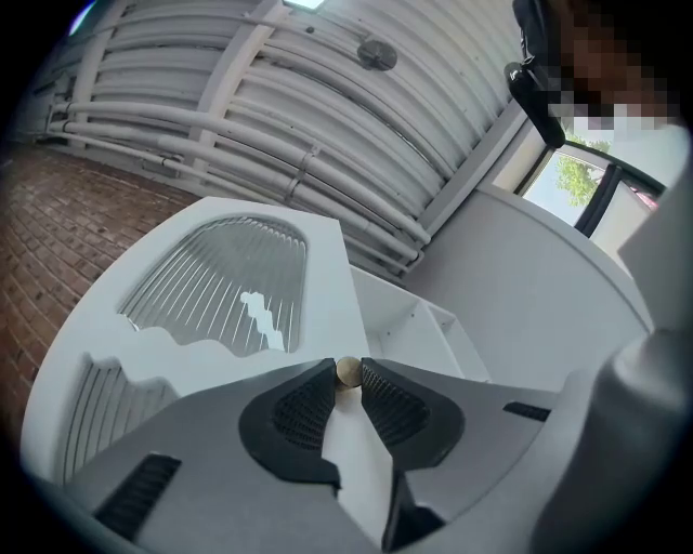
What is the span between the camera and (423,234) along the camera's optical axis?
106.1cm

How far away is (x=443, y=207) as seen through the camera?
1.17 metres

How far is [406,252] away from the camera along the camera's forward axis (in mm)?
1140

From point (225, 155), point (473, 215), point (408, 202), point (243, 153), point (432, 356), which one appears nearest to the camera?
point (432, 356)

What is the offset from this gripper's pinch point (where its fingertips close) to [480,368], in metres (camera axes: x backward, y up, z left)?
(-0.385, -0.305, -0.528)

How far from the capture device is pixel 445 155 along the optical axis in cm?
104.1

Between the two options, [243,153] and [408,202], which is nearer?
[243,153]

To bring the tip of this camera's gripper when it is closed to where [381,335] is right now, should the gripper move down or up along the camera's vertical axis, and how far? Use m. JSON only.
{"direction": "down", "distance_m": 0.183}

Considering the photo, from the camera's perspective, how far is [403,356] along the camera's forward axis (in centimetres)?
52.9

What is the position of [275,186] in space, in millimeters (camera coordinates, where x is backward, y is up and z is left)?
(-766, 493, 374)

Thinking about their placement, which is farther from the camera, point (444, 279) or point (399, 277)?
point (399, 277)

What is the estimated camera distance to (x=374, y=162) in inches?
42.36

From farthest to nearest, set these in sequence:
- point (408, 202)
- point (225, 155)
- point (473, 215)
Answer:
point (408, 202)
point (473, 215)
point (225, 155)

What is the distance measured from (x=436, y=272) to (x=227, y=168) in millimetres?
1537

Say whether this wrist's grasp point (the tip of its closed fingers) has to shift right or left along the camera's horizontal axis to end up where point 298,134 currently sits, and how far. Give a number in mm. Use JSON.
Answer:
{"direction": "left", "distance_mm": 331}

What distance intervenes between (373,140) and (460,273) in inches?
44.65

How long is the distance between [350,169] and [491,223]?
1095 mm

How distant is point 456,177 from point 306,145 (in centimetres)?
122.9

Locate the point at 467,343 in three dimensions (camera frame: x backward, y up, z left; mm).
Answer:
(-584, -280, -524)

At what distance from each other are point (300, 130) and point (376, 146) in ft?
1.79

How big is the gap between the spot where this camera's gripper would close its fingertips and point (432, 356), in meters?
0.46

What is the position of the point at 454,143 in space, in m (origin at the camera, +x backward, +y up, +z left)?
(-0.977, 1.129, -0.900)

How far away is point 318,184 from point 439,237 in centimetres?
105.8

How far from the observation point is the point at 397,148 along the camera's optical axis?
39.86 inches

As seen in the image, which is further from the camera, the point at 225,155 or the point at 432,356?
the point at 225,155

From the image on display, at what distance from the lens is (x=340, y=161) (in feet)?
3.43

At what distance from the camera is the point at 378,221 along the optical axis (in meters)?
1.33
